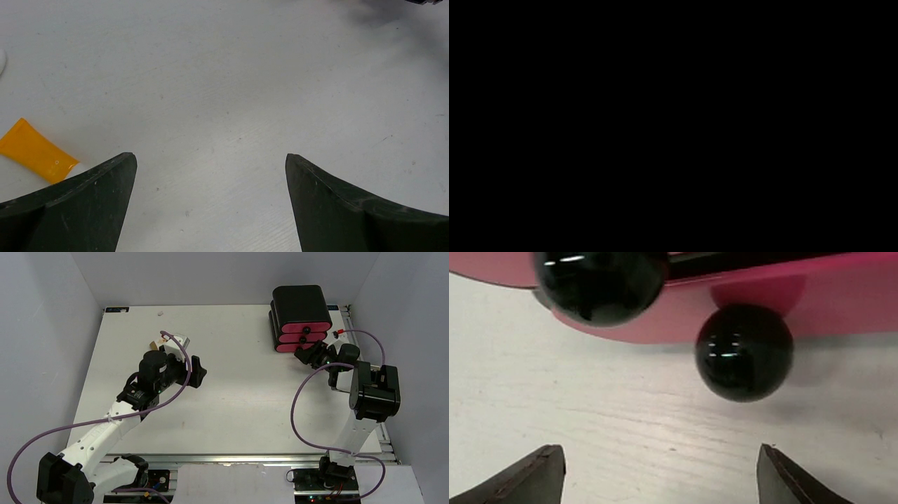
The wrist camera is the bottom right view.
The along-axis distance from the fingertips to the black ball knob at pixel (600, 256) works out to 8 millimeters.
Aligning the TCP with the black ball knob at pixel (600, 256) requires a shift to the left.
